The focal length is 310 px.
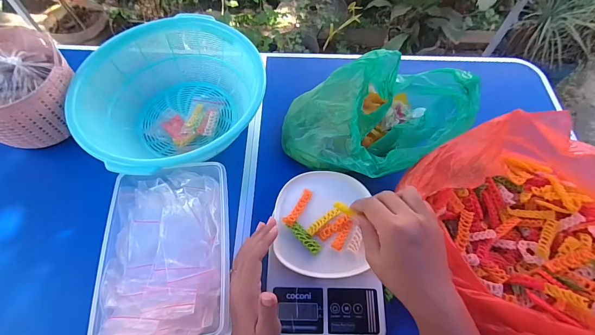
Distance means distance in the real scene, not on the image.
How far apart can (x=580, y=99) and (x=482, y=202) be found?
1.603 metres

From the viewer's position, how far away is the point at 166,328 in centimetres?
34.7

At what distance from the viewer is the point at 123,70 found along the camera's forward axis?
0.559 metres

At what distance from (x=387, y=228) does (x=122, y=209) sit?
1.163ft

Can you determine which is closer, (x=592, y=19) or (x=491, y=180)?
(x=491, y=180)

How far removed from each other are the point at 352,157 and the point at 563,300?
0.307m

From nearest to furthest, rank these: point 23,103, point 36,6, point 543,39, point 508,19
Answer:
point 23,103, point 543,39, point 508,19, point 36,6

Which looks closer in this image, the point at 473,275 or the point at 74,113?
the point at 473,275

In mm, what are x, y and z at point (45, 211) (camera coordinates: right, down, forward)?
(-400, 70, 486)

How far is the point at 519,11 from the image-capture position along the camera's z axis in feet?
4.073

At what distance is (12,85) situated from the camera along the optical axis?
0.463 meters

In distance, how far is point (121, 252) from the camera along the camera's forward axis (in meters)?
0.397

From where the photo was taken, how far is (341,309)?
0.409 meters

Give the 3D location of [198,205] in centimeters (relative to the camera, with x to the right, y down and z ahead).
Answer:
(-14.2, 5.5, 43.7)

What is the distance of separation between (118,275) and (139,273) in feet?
0.084

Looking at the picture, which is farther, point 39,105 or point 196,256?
point 39,105

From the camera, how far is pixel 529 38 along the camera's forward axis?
3.860ft

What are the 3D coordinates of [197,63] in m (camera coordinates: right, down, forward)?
(-0.197, -0.204, 0.601)

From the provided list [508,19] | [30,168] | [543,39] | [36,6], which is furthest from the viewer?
[36,6]

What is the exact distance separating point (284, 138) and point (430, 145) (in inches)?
9.33

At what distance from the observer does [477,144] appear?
37.5cm

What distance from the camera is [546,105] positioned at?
24.42 inches

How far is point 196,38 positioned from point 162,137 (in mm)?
200
